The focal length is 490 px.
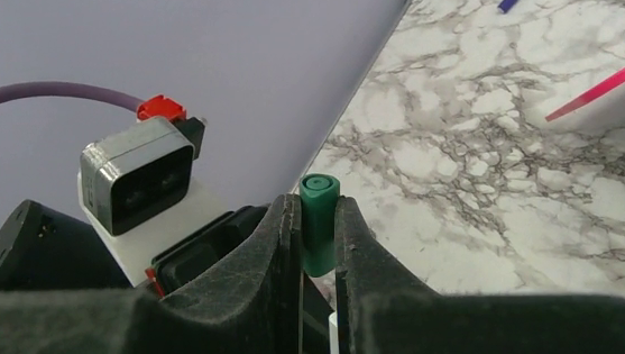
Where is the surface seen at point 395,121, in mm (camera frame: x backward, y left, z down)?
(-712, -123, -82)

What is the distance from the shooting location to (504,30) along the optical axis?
2.163 feet

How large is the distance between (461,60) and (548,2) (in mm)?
136

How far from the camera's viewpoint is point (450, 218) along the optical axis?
1.847 ft

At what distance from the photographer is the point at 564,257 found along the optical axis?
45.4 cm

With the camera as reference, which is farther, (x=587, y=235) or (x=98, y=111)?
(x=98, y=111)

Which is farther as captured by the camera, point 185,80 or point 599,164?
point 185,80

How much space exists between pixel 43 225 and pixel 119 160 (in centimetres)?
9.2

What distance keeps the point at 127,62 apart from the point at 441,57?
44.7 centimetres

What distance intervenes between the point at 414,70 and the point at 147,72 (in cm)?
39.3

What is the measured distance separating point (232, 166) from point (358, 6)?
36.5 centimetres

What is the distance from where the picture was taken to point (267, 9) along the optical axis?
0.756 m

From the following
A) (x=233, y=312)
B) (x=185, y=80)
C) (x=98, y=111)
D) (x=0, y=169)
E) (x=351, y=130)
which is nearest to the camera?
(x=233, y=312)

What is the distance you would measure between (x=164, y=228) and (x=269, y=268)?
0.507ft

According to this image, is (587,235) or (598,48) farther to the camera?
(598,48)

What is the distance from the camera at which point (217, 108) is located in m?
0.743

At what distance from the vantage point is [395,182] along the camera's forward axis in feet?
2.129

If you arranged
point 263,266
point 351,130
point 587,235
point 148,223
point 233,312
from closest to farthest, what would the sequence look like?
1. point 233,312
2. point 263,266
3. point 148,223
4. point 587,235
5. point 351,130

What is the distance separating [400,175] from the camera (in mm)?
649

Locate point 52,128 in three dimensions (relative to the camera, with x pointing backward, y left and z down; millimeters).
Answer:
(-622, 325, -61)

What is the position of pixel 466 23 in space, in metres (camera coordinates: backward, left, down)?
(-0.722, -0.236, -0.236)

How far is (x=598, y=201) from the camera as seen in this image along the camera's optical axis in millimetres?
458

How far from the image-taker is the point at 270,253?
3.89 inches
